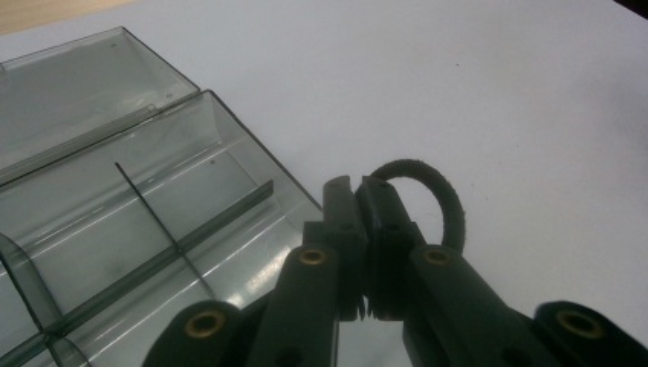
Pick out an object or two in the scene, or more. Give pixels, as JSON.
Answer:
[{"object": "clear plastic box", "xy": [153, 222]}]

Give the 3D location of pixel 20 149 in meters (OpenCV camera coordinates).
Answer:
(-0.180, -0.020, 0.195)

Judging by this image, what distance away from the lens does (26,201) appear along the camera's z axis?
15.7 centimetres

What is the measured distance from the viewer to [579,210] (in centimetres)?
24.6

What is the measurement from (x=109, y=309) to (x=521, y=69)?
38.1 cm

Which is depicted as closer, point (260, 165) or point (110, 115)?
point (260, 165)

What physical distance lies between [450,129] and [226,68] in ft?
0.60

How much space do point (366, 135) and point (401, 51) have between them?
0.11 m

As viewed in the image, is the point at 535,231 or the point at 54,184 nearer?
the point at 54,184

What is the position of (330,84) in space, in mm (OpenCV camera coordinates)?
(7, -79, 266)

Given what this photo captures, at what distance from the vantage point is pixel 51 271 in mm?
165

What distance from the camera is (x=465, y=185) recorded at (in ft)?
0.78

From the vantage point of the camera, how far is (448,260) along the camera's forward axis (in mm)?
70

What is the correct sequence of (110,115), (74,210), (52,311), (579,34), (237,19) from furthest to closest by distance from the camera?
(579,34), (237,19), (110,115), (74,210), (52,311)

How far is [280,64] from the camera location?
267 millimetres

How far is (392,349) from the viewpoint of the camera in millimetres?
176

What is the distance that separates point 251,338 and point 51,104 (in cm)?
23.7

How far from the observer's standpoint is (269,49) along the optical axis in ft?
0.90
